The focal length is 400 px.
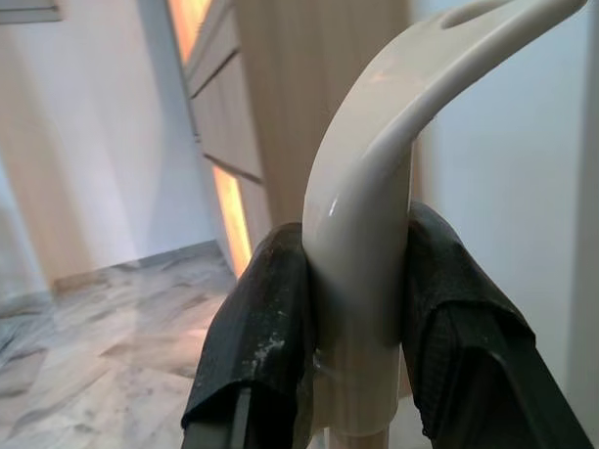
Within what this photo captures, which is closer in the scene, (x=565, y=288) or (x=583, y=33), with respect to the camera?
(x=583, y=33)

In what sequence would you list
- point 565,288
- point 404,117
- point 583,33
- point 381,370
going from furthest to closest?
1. point 565,288
2. point 583,33
3. point 381,370
4. point 404,117

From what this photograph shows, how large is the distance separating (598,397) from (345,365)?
1.047 m

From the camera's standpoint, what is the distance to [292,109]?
0.879 meters

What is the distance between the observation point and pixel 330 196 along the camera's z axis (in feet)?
0.222

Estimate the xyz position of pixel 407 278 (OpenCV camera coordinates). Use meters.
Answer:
(0.020, 0.010, 0.073)

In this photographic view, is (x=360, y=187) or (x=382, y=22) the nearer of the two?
(x=360, y=187)

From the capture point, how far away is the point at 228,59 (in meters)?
1.019

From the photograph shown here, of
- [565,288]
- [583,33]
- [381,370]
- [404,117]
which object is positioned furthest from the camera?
[565,288]

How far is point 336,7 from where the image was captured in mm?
879

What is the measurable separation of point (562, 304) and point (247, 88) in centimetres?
80.2

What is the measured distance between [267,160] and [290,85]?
0.564 feet

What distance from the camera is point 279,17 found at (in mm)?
857

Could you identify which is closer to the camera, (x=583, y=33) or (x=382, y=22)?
(x=583, y=33)

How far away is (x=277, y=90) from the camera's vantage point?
2.811ft

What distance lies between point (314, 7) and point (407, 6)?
0.239 meters

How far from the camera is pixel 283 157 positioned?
35.59 inches

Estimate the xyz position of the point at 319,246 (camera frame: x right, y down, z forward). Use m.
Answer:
(0.004, 0.004, 0.072)

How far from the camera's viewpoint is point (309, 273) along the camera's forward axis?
0.249ft

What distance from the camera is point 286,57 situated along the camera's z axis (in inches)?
34.01

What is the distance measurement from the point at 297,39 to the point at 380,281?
89.9 centimetres

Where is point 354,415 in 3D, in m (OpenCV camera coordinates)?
(0.013, 0.045, 0.094)
